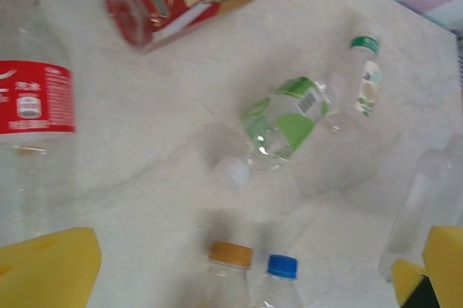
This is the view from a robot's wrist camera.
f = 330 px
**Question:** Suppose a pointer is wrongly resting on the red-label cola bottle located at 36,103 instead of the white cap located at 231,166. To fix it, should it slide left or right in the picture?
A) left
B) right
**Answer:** B) right

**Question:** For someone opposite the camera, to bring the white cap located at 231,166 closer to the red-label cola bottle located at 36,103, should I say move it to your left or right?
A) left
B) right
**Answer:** B) right

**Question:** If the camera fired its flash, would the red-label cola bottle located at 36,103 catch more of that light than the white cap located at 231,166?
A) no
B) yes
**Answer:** B) yes

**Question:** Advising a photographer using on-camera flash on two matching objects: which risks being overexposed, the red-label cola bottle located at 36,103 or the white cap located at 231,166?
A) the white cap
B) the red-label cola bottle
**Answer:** B) the red-label cola bottle

